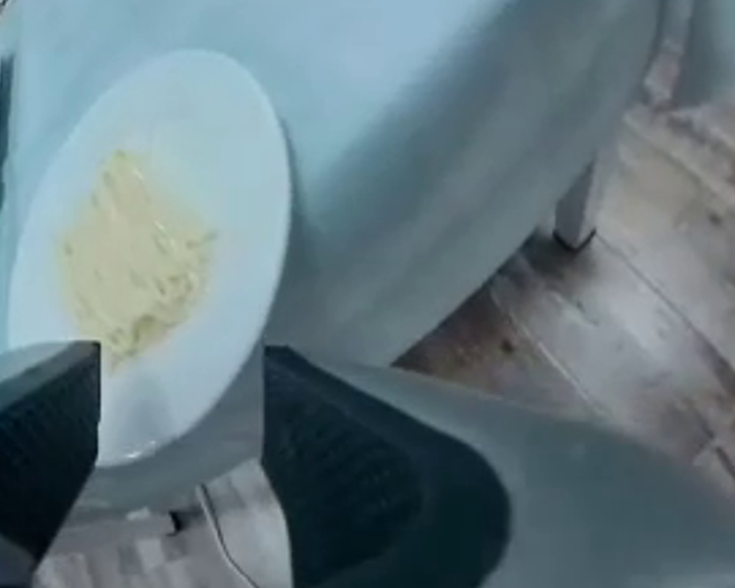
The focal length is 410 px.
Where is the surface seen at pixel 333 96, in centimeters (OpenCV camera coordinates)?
(-0.7, -5.7, 11.5)

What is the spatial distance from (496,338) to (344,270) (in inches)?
18.95

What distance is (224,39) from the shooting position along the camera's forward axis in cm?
13.8

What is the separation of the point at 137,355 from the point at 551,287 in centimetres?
54.0

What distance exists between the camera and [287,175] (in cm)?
10.9

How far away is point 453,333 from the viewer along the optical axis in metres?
0.599

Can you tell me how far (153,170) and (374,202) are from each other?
0.259 feet

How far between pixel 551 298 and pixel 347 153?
1.684ft

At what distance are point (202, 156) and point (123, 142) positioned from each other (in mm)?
50

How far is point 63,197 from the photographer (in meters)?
0.148

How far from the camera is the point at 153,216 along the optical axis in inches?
4.98

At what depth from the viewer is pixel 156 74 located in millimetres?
132

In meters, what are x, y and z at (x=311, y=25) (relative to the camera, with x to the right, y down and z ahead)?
(-0.013, -0.088, 0.121)

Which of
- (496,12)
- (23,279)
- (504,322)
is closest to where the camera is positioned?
(496,12)

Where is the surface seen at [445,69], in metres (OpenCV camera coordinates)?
(0.025, -0.058, 0.107)

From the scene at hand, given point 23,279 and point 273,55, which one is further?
point 23,279

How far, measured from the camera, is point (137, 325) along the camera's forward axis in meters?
0.124

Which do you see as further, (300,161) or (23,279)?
(23,279)

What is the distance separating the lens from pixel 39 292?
0.480ft

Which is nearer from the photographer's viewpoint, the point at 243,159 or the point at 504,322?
the point at 243,159

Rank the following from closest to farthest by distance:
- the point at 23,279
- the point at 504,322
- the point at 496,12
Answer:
the point at 496,12 < the point at 23,279 < the point at 504,322

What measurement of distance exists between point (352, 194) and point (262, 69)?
5.8 centimetres

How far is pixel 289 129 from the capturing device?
119 millimetres
